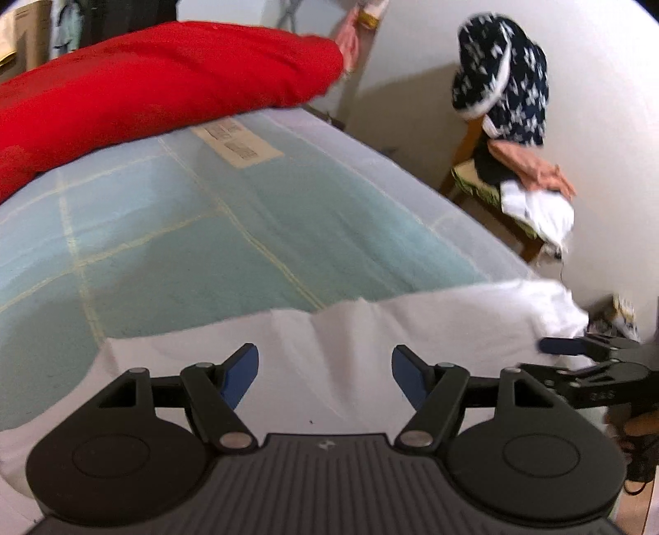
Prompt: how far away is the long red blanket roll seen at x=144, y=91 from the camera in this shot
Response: It's about 29.4 cm away.

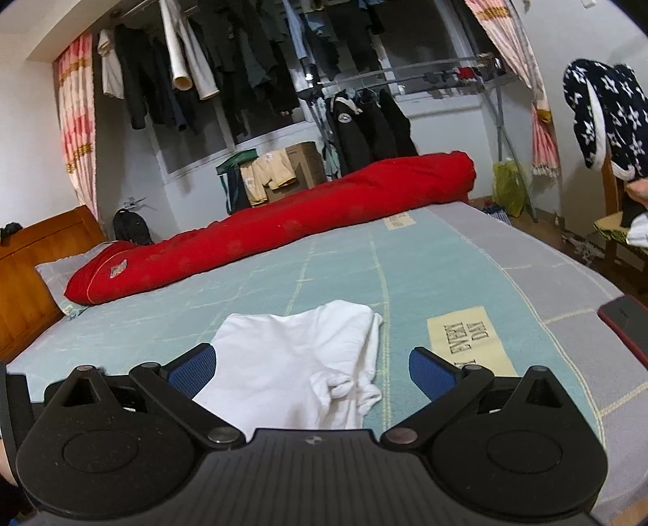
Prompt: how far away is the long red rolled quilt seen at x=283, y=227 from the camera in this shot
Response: It's about 87.6 cm away.

